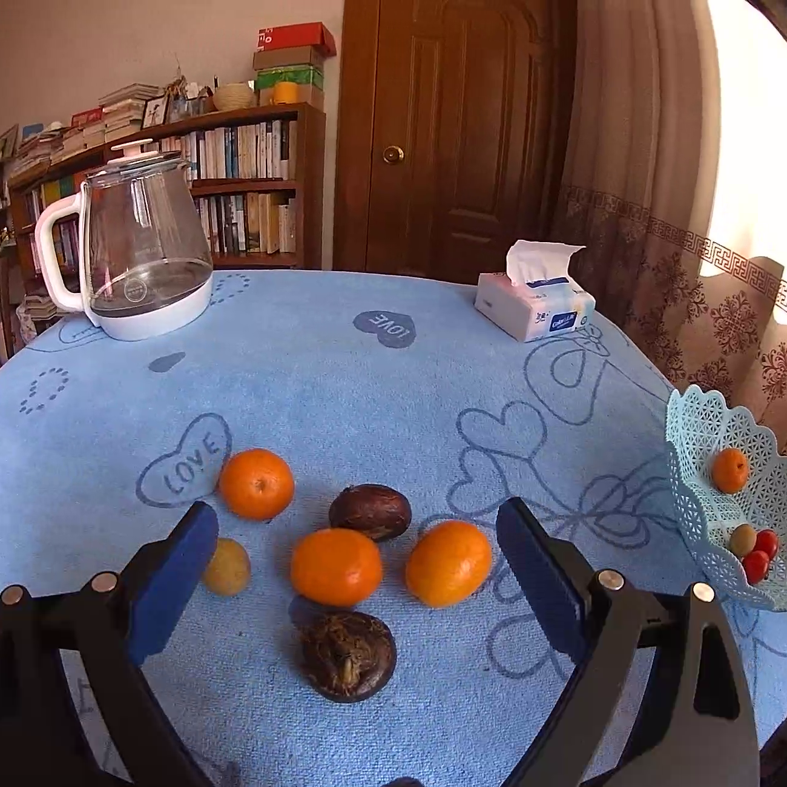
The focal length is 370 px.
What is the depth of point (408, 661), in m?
0.14
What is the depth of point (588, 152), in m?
0.73
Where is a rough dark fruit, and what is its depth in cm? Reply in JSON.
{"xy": [347, 652], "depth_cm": 12.0}
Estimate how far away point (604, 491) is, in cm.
21.3
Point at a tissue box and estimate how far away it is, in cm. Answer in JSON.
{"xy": [537, 302], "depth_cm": 34.7}
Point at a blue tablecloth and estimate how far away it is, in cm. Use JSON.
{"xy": [361, 387], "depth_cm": 29.1}
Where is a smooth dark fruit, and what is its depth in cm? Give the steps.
Position in the image: (370, 512)
Edge pixels: (335, 498), (410, 523)
Size in the image = sqrt((410 - 335)^2 + (523 - 498)^2) = 79 px
Actual size: about 3.9 cm
Depth = focal length * actual size / size in the image = 370 * 3.9 / 79 = 18.3 cm
